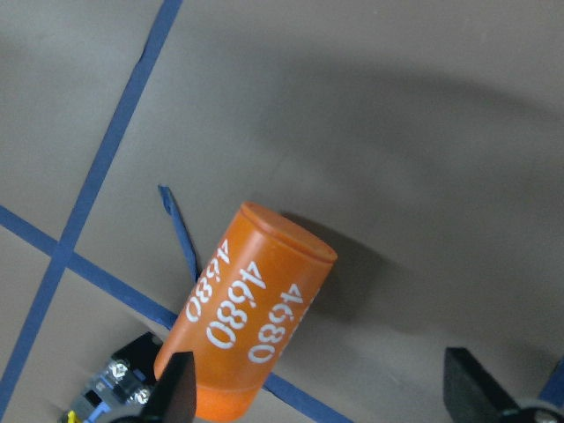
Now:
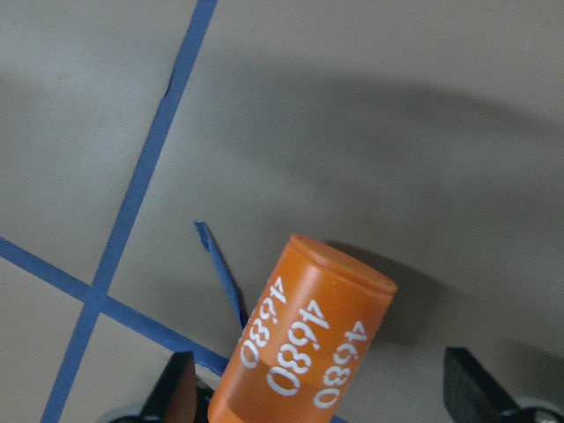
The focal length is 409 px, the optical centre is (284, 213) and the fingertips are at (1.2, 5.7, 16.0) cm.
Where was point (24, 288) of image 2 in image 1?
out of view
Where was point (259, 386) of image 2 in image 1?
[199, 338]
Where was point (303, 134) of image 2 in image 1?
[268, 107]
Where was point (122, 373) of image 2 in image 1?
[84, 326]
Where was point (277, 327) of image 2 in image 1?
[219, 285]
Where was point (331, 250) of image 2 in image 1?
[281, 219]
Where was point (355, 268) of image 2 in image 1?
[297, 235]
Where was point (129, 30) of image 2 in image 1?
out of view
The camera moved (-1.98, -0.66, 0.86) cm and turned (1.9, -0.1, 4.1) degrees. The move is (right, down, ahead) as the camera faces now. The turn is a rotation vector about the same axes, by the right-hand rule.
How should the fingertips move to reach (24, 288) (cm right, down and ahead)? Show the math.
Same point in image 1: out of view, so can't triangulate
Estimated depth ≈ 22.1 cm
Right of the camera = (x − centre x) × depth ÷ focal length = (24 − 284) × 22.1 ÷ 409 = -14.0 cm
Down from the camera = (y − centre y) × depth ÷ focal length = (288 − 213) × 22.1 ÷ 409 = 4.1 cm
From the fingertips = (right, down, depth) − fingertips = (-14.0, 4.1, 22.1) − (1.2, 5.7, 16.0) = (-15.2, -1.6, 6.1) cm
Would the fingertips close on that exact spot? no
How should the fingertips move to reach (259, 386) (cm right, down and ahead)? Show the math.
Same point in image 1: (199, 338)
Lens distortion: small
With the camera's turn undone = (199, 338) rotated by (-1.9, 0.1, -4.1) degrees = (209, 359)
Shift in x = 209 − 259 = -50 px
Pixels from centre = 209 − 284 = -75 px
Depth = (focal length × move right − pixels from centre × move ahead) ÷ shift = (409 × (-1.98) − (-75) × 0.86) ÷ (-50) = (-809.82 − (-64.5)) ÷ (-50) = -745.32 ÷ (-50) = 14.9 cm
Right of the camera = (x − centre x) × depth ÷ focal length = (259 − 284) × 14.9 ÷ 409 = -0.9 cm
Down from the camera = (y − centre y) × depth ÷ focal length = (386 − 213) × 14.9 ÷ 409 = 6.3 cm
From the fingertips = (right, down, depth) − fingertips = (-0.9, 6.3, 14.9) − (1.2, 5.7, 16.0) = (-2.1, 0.6, -1.1) cm
Would the fingertips close on that exact spot? maybe
